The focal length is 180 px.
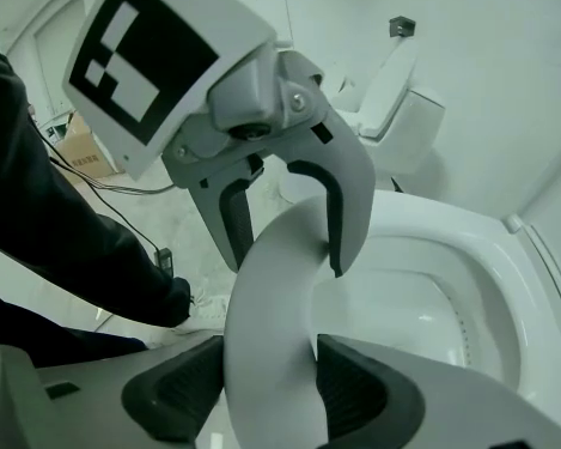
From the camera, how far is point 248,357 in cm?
8.1

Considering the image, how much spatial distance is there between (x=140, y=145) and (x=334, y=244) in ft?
0.419

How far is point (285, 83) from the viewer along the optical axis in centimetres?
7.0

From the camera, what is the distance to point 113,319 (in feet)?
1.582

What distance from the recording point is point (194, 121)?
8.2cm

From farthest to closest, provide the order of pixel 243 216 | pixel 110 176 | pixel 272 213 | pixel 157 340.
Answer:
1. pixel 110 176
2. pixel 272 213
3. pixel 157 340
4. pixel 243 216

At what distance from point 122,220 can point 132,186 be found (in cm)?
38.4

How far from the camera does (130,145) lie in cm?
6.8

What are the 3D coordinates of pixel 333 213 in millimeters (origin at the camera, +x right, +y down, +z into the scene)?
(34, -7, 116)

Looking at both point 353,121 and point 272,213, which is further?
point 272,213

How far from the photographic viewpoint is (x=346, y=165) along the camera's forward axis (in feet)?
0.317

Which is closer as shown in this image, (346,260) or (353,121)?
(346,260)

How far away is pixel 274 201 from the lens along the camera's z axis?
0.948 metres

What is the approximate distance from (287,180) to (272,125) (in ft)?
2.812

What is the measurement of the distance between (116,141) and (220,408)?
0.598 metres

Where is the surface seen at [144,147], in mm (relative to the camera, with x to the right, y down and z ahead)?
(-62, -37, 69)

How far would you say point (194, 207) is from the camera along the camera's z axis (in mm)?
896

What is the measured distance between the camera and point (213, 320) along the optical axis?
481mm

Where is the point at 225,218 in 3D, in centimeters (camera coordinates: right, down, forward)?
(-3.9, -0.5, 12.7)

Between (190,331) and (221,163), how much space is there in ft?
1.910

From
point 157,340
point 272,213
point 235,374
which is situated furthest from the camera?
point 272,213

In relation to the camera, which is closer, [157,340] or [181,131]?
[181,131]

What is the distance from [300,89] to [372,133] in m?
0.710
